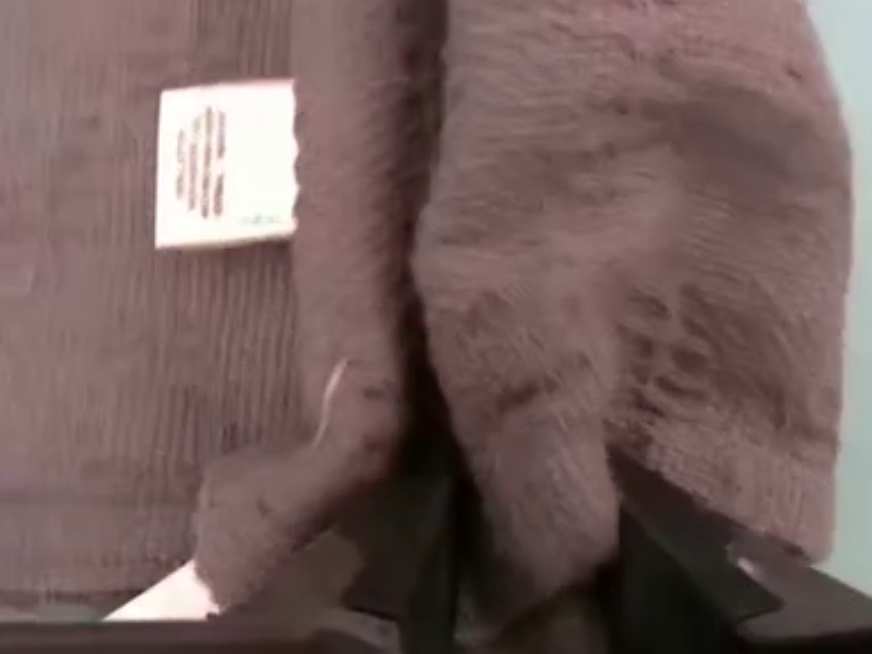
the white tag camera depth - 4.5 in.
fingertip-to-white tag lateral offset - 1.7 in to the left.
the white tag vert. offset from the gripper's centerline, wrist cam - 1.7 in up.
